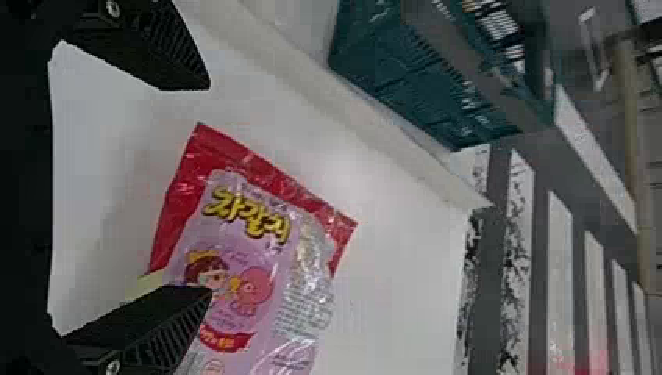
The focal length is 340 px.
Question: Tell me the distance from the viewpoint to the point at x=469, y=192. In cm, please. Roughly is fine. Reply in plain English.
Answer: The range from the camera to the point at x=469, y=192 is 54 cm.

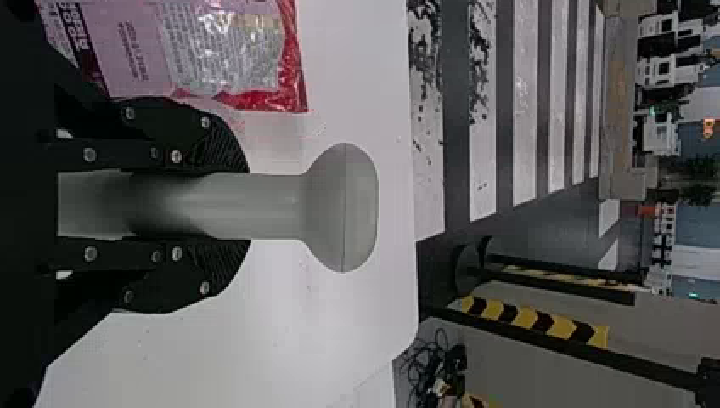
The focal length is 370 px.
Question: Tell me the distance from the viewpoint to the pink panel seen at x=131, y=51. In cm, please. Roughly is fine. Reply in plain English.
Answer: The range from the camera to the pink panel seen at x=131, y=51 is 21 cm.

